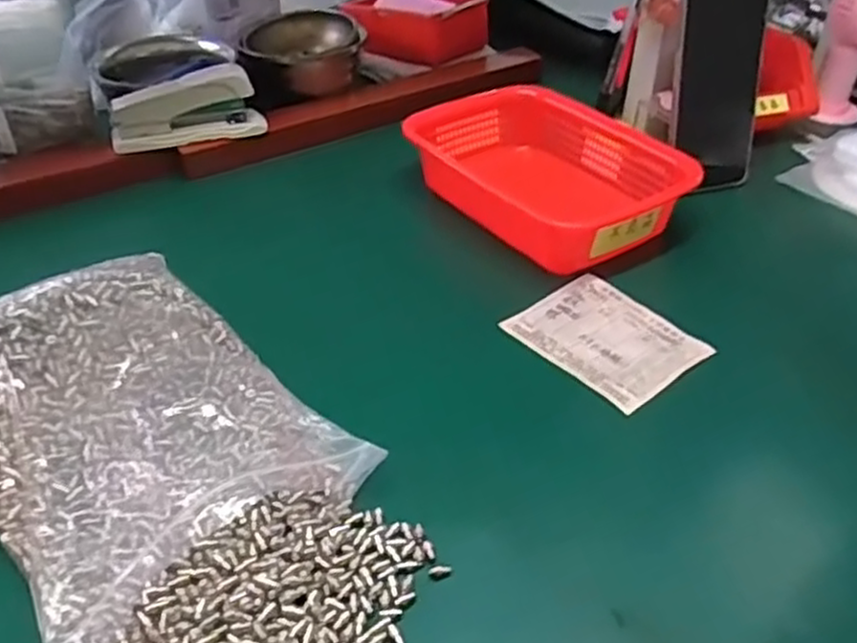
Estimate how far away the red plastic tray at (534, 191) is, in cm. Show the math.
Edge pixels: (416, 113), (660, 233)
True size ≈ 22.2 cm
Size in pixels = √((660 - 416)² + (233 - 113)²) = 272 px
Focal length ≈ 760 px
Depth = focal length × true size / size in pixels = 760 × 22.2 / 272 = 62.0 cm
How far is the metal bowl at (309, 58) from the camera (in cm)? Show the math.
Edge pixels: (237, 57), (359, 57)
True size ≈ 12.3 cm
Size in pixels = 359 - 237 = 122 px
Depth = focal length × true size / size in pixels = 760 × 12.3 / 122 = 76.6 cm
